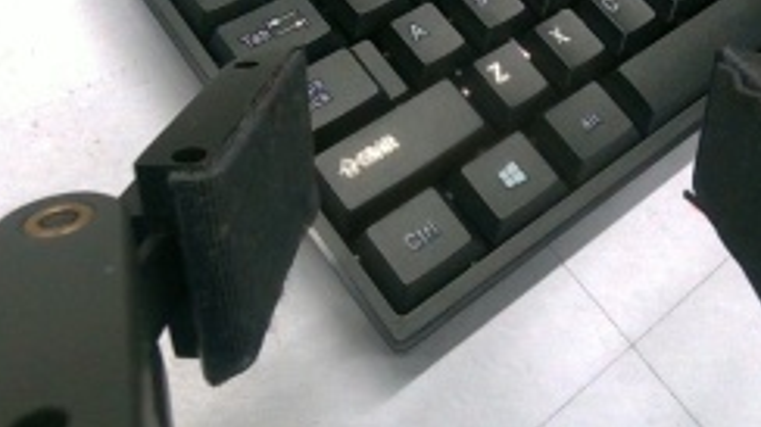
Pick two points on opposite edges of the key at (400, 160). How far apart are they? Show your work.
Actual size ≈ 1.7 cm
Edge pixels: (375, 122), (417, 187)
Size in pixels = √((417 − 375)² + (187 − 122)²) = 77 px
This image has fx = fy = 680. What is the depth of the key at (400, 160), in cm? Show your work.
Distance from the camera = focal length × actual size / size in pixels = 680 × 1.7 / 77 = 15.0 cm
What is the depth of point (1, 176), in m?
0.145
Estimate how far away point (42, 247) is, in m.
0.070
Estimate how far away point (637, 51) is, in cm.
17.1
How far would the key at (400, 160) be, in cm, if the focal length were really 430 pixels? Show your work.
Distance from the camera = focal length × actual size / size in pixels = 430 × 1.7 / 77 = 9.5 cm
